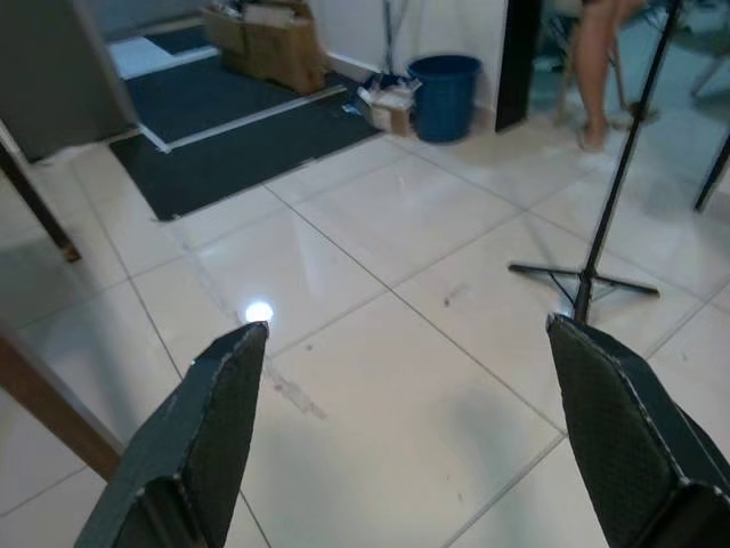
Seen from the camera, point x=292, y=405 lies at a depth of 1.007 m.
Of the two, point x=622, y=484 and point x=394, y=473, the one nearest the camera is point x=622, y=484.
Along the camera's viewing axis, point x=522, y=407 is 0.964 m out.
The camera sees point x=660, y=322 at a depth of 1.089 m.
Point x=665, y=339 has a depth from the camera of 1.053 m.
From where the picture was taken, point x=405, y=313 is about 1.178 m away.
